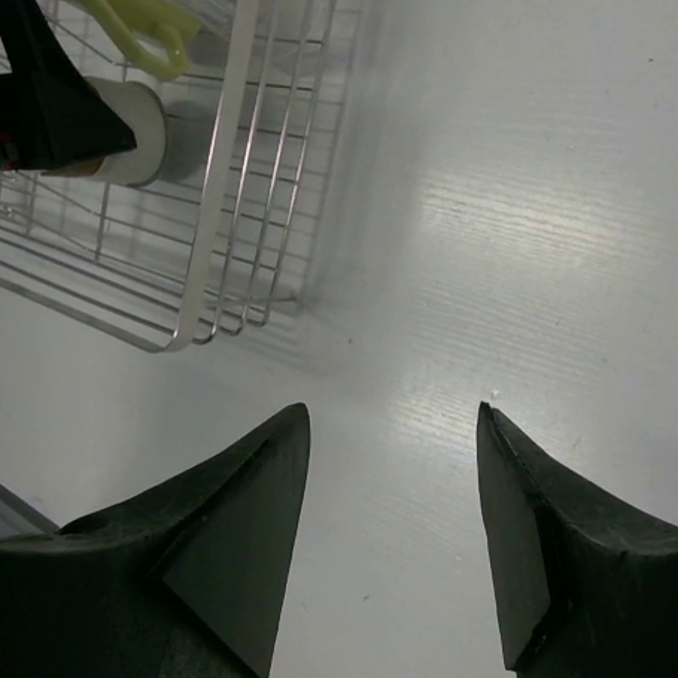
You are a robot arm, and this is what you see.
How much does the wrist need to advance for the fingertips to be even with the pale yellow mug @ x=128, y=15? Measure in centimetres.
roughly 32.7 cm

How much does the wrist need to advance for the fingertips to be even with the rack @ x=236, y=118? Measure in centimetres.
roughly 21.0 cm

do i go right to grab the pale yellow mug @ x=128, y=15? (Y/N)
N

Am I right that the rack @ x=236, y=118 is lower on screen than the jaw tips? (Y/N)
N

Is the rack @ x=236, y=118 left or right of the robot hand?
left

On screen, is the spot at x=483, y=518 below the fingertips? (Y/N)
Y

